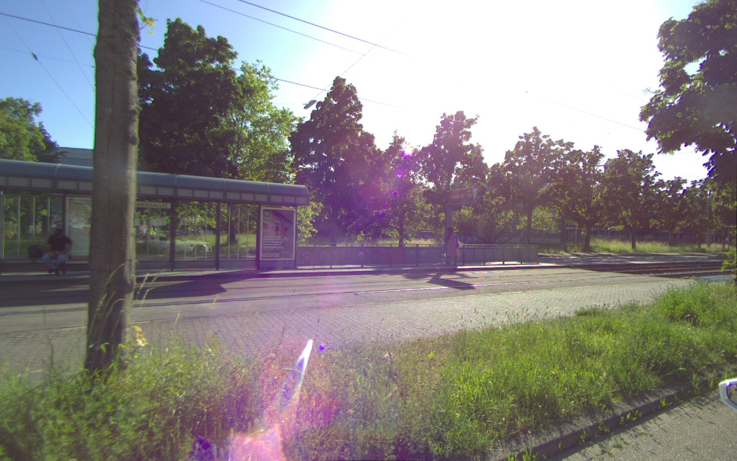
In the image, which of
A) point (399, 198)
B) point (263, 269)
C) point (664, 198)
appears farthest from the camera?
point (664, 198)

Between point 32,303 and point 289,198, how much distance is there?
23.9 feet

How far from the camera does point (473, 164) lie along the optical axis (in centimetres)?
3425

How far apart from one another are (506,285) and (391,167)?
80.2ft

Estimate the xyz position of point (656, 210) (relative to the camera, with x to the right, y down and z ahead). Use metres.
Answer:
(38.63, -2.93, 51.18)

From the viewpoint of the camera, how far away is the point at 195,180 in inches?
449

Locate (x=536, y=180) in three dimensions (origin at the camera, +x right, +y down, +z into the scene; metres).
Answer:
(17.22, -5.26, 39.32)

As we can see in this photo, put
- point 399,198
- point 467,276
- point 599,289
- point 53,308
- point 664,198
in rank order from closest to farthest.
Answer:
point 53,308 → point 599,289 → point 467,276 → point 399,198 → point 664,198

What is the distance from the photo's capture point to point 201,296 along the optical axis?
316 inches

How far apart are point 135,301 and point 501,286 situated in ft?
29.3

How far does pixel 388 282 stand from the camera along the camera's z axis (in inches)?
437

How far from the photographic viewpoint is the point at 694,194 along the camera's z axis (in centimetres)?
6846

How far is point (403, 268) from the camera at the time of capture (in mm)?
14647

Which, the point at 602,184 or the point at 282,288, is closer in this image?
the point at 282,288

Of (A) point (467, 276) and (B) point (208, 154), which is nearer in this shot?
(A) point (467, 276)

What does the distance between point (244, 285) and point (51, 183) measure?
219 inches

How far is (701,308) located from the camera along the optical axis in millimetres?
5910

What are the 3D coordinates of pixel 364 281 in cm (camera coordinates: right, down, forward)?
(-21, 135, 1111)

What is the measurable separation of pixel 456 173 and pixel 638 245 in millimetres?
33067

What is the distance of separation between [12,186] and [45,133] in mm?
26125

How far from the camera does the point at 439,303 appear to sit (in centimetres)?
725

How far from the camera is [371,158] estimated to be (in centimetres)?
3064

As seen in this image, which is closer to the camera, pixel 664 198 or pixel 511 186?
pixel 511 186
